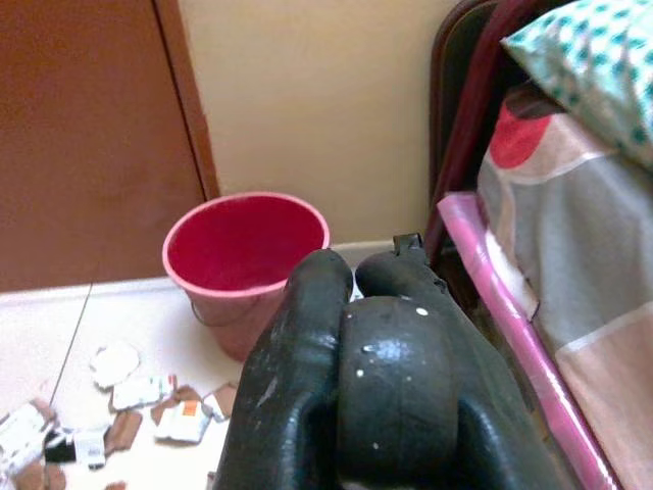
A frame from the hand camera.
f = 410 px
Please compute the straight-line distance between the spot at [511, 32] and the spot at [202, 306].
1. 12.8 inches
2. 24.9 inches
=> 2
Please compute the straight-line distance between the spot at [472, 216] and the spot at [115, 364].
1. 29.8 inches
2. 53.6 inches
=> 1
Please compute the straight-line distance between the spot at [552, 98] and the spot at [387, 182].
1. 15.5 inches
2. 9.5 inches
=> 1
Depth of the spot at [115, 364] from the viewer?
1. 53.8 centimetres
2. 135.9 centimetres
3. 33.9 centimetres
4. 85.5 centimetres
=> 4
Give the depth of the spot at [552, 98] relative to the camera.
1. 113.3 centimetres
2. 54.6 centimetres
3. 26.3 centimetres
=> 2
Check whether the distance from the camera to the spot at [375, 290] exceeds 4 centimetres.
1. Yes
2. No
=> 1
